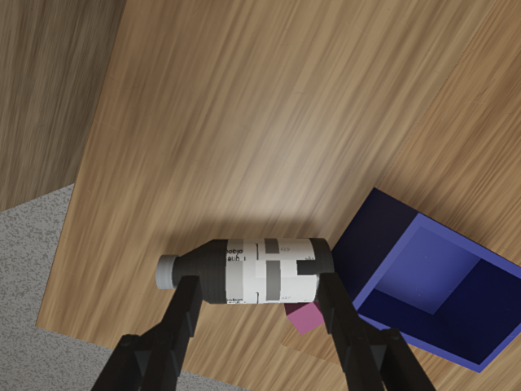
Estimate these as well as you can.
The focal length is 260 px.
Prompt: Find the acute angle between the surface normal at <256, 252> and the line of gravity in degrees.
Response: 65

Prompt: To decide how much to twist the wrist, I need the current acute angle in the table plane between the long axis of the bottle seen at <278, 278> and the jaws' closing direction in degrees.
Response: 1

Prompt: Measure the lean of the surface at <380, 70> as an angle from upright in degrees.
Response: 90

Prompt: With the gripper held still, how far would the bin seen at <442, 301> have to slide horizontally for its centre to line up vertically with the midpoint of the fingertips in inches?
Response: 6.6

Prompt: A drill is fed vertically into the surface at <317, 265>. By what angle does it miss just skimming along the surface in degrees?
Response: 50

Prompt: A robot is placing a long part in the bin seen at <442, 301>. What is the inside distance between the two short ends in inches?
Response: 5.4

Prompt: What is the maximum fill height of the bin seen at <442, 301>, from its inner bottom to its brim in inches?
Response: 2.4

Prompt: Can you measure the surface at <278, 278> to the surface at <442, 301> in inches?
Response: 8.2

